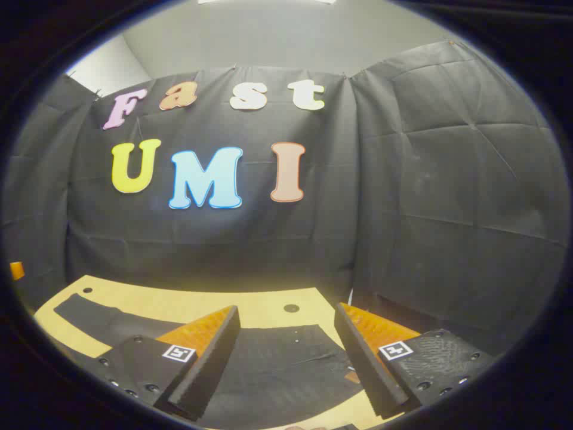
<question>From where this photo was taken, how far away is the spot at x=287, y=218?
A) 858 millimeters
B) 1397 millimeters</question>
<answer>A</answer>
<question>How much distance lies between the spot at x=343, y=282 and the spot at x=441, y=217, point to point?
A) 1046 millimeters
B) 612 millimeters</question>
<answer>B</answer>
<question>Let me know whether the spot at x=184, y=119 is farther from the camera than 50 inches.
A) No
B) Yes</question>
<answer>A</answer>
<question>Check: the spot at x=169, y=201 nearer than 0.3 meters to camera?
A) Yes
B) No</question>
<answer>B</answer>
